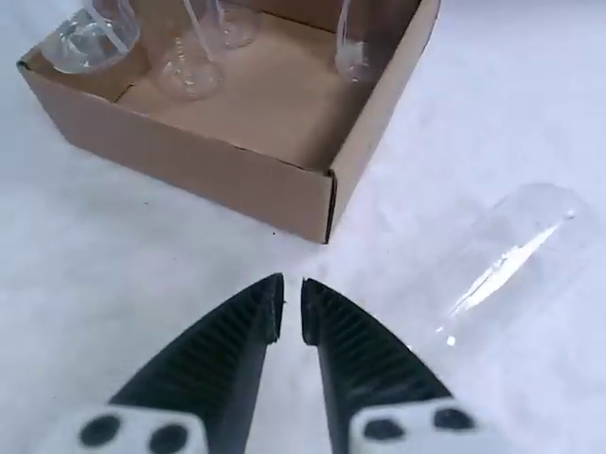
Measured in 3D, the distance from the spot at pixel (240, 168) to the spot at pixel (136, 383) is 4.2 in.
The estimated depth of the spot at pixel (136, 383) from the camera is 3.4 in.
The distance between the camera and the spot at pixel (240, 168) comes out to 7.0 in.
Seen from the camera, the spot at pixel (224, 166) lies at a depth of 7.2 in.
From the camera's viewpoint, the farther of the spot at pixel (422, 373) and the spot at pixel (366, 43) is the spot at pixel (366, 43).
